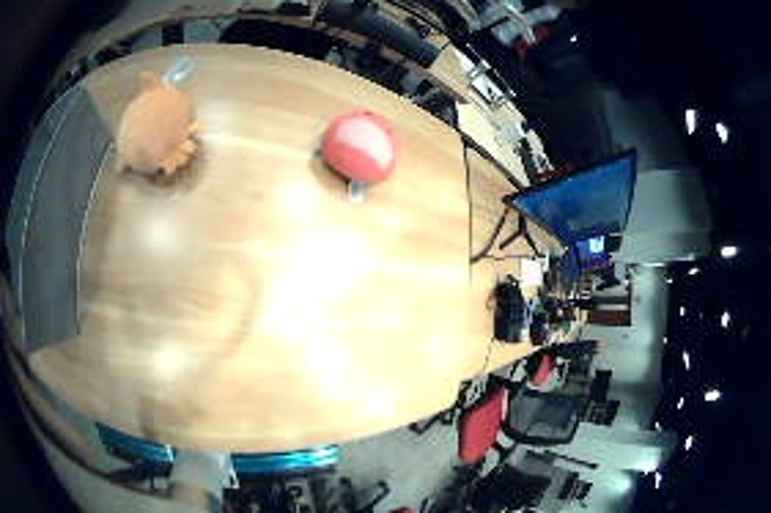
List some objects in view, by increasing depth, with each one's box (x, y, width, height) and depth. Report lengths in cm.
- black bag: [494, 277, 33, 66], 56.4 cm
- black bag: [530, 313, 19, 33], 71.5 cm
- red office chair: [527, 351, 30, 36], 143.1 cm

